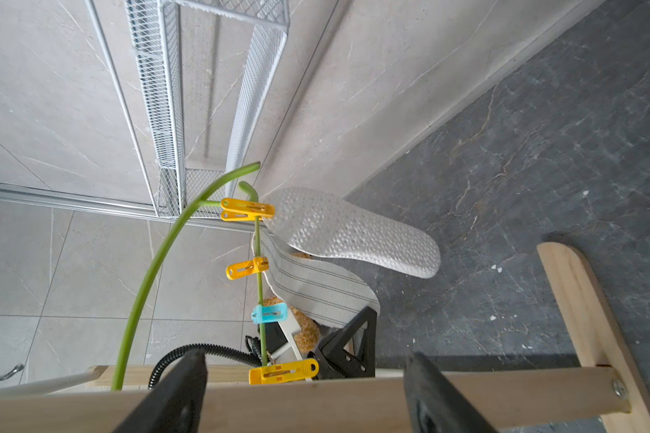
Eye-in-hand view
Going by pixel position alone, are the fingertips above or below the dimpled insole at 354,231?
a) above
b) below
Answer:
b)
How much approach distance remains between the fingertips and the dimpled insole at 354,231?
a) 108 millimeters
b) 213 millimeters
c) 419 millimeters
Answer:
b)
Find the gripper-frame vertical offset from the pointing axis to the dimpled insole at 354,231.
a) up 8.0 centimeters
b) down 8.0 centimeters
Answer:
b)
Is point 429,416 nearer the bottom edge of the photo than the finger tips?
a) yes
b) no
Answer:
a)
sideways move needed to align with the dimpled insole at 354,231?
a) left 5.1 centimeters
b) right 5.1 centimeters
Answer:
b)
